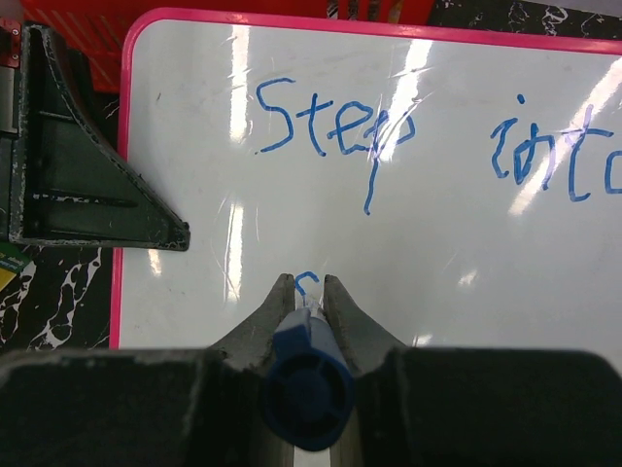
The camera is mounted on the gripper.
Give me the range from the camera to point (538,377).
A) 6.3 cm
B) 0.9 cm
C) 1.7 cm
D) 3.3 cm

D) 3.3 cm

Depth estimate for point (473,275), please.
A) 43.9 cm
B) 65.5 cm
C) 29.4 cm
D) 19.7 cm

D) 19.7 cm

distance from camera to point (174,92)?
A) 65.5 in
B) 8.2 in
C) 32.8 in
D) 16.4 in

B) 8.2 in

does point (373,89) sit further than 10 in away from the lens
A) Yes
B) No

B) No

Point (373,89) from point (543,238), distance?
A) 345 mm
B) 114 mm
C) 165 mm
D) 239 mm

B) 114 mm

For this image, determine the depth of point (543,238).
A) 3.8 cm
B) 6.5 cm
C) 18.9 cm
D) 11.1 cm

C) 18.9 cm

